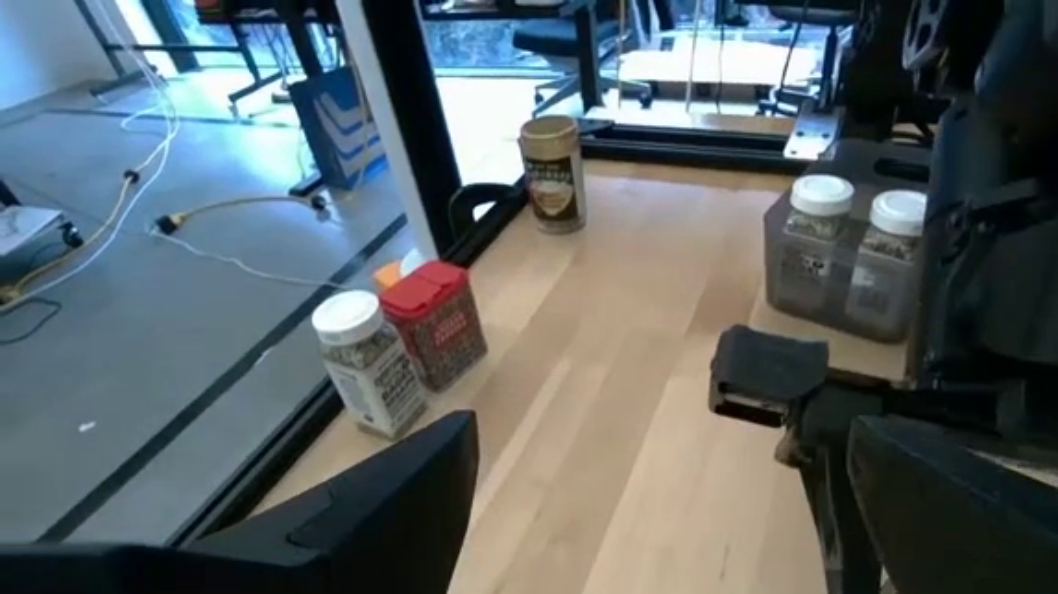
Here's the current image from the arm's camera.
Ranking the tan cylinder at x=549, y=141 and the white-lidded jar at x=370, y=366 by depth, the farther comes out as the tan cylinder.
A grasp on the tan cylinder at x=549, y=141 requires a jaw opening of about 6.0 cm.
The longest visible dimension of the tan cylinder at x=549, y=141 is 11.8 cm.
